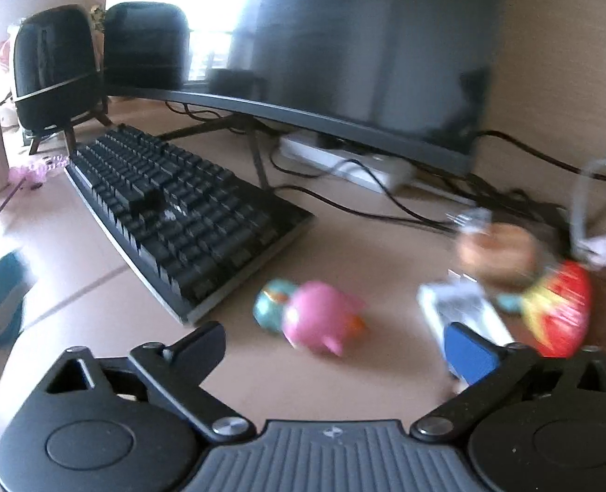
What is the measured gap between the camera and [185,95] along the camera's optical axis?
0.443 metres

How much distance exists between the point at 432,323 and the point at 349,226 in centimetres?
13.8

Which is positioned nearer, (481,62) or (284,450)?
(284,450)

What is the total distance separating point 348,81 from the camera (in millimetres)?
274

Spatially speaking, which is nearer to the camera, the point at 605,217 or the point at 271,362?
the point at 271,362

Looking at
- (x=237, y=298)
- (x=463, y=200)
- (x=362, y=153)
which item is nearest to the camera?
(x=237, y=298)

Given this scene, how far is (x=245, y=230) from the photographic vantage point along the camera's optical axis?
266 millimetres

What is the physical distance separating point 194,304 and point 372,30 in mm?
251

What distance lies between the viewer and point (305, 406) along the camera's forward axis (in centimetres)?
18.9

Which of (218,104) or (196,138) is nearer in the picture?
(218,104)

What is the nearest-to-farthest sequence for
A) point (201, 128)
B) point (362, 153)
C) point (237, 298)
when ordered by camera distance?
point (237, 298), point (362, 153), point (201, 128)

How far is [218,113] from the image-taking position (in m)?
0.542

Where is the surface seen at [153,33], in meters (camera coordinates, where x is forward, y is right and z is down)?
(0.455, -0.253, -0.346)

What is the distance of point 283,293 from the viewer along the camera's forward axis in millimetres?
228

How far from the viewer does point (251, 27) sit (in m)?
0.320

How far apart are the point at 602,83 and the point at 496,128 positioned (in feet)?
0.448

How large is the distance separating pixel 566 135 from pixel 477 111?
0.515ft

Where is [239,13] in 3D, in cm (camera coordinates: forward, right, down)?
(32.4, -7.7, -26.0)

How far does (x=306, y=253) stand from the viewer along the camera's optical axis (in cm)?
30.5

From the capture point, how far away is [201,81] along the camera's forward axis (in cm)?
41.2

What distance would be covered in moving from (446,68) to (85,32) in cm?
66.7

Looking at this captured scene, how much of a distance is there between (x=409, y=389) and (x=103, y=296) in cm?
25.0

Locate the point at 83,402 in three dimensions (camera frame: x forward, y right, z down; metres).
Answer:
(0.058, -0.047, 0.032)
